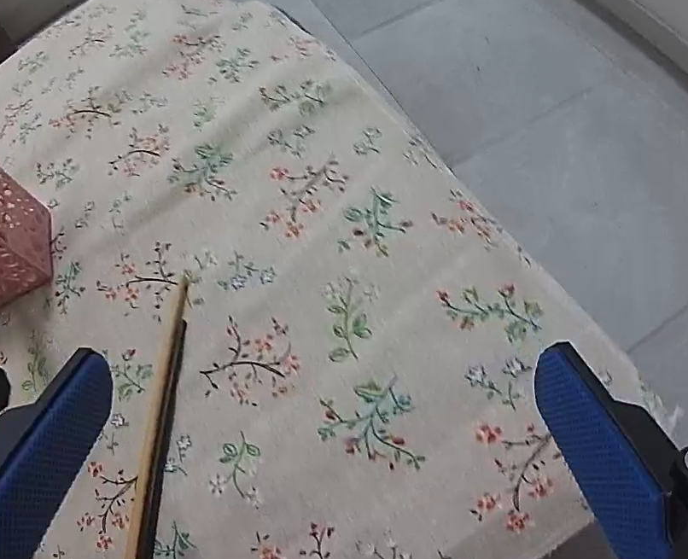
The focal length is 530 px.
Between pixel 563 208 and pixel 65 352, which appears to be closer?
pixel 65 352

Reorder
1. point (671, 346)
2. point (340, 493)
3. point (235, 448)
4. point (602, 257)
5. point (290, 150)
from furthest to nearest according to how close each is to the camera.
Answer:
point (602, 257)
point (671, 346)
point (290, 150)
point (235, 448)
point (340, 493)

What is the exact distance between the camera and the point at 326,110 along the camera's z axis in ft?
1.111

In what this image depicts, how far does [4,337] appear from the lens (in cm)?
33.1

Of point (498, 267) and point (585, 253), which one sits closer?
point (498, 267)

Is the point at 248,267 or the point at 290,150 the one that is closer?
the point at 248,267

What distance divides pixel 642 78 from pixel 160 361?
0.678m

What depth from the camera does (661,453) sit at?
7.4cm

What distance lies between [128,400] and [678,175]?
611 millimetres

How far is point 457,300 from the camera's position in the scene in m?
0.263

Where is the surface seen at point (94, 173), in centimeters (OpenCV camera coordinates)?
(-19.8, -8.0, 37.7)

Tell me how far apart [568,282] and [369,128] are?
1.025 feet

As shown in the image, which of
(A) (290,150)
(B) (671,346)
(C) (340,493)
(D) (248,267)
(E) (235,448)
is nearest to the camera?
(C) (340,493)

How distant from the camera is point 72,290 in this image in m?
0.330

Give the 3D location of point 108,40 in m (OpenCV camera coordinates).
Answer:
(-0.238, -0.235, 0.451)

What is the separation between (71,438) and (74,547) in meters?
0.232

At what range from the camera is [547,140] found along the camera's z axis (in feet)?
1.963

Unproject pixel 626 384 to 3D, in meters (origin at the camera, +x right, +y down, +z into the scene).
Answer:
(0.139, 0.056, 0.232)

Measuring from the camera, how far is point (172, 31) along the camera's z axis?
0.422 m

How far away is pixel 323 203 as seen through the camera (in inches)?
12.22

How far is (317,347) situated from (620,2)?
655 mm

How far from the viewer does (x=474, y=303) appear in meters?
0.261

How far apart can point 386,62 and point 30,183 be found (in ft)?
1.725
